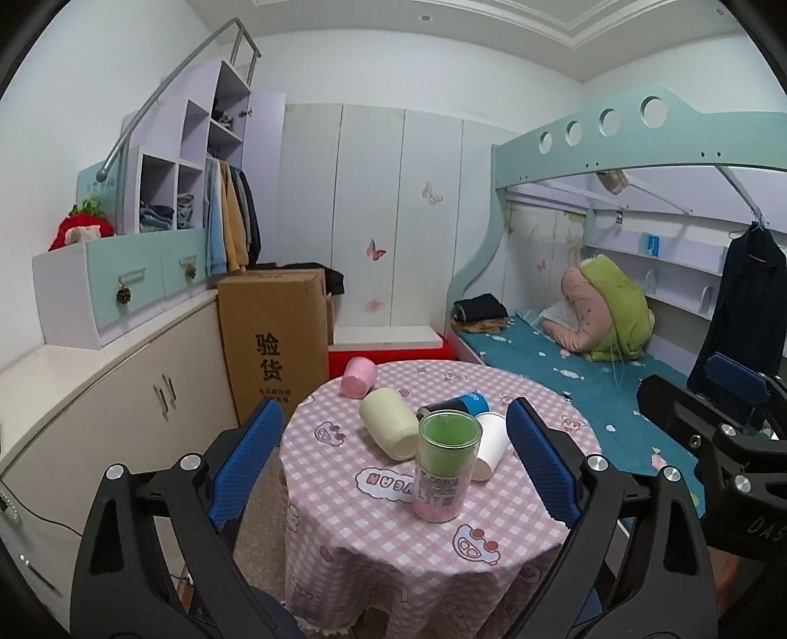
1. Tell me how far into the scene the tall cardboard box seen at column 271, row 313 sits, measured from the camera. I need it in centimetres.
112.6cm
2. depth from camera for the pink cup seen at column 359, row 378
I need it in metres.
0.561m
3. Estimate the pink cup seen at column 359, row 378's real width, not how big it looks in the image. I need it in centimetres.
6.1cm
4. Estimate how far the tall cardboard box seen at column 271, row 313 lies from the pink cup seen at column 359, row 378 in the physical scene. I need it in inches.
28.1in
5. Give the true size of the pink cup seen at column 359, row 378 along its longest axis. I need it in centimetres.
8.6cm
